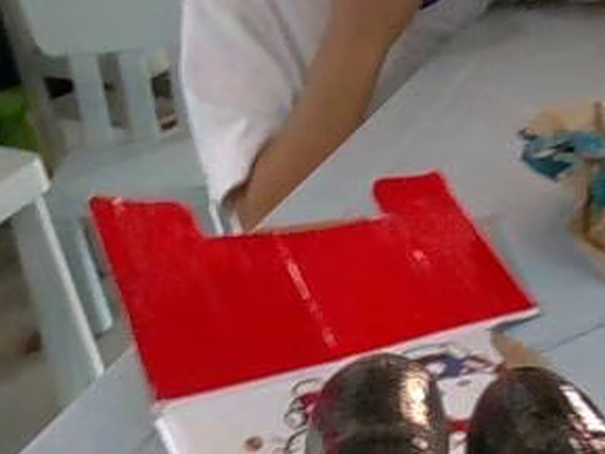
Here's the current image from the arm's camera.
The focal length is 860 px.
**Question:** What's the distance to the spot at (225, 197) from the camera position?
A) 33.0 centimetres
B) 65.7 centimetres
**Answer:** B

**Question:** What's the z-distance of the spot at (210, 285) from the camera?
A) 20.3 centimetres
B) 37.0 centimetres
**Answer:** A

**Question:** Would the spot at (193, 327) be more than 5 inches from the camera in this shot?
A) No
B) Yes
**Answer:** B

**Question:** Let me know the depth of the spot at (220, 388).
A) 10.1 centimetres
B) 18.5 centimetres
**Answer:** B

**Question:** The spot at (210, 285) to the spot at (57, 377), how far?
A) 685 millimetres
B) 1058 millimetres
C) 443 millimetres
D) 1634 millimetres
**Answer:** B

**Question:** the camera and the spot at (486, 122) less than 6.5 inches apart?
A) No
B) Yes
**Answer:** A

